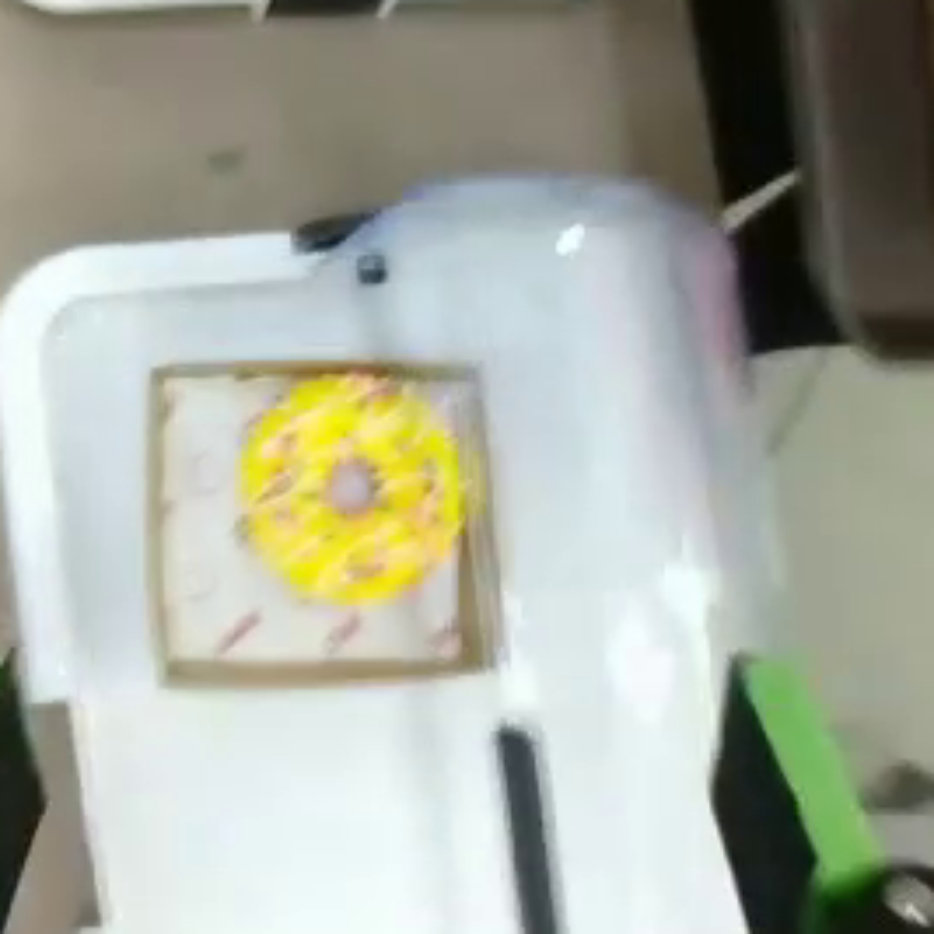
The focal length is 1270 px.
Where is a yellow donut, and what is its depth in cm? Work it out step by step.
Location: (351, 470)
Endpoints: (351, 376), (351, 603)
Size in the image = 603 - 376 = 227 px
Real size ≈ 9.2 cm
Depth = focal length · real size / size in the image = 1270 · 9.2 / 227 = 51.5 cm
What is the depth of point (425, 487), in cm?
50.9
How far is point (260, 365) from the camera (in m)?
0.514
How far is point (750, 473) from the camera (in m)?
0.543
